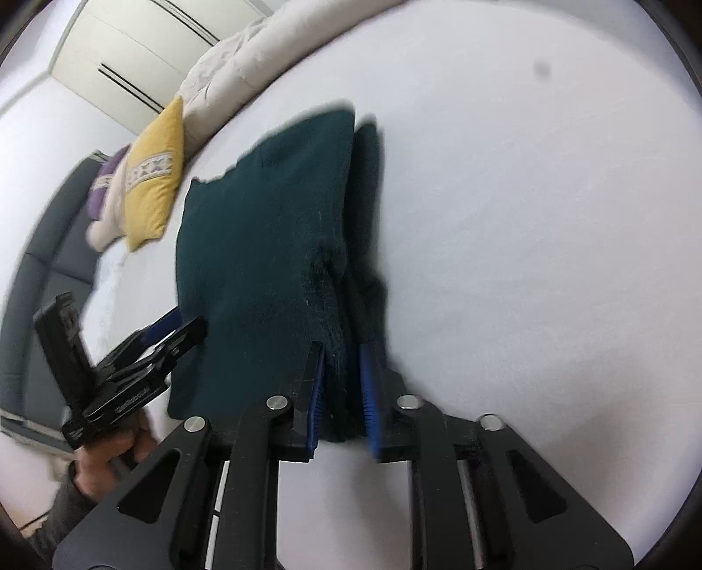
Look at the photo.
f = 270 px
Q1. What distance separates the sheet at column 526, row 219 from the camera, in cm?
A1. About 11.2 cm.

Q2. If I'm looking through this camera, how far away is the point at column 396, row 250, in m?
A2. About 0.153 m.

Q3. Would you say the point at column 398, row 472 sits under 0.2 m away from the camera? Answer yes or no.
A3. Yes.

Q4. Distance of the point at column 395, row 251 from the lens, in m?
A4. About 0.153 m.

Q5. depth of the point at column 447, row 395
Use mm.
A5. About 107 mm.

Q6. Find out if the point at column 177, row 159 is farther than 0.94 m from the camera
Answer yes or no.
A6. No.

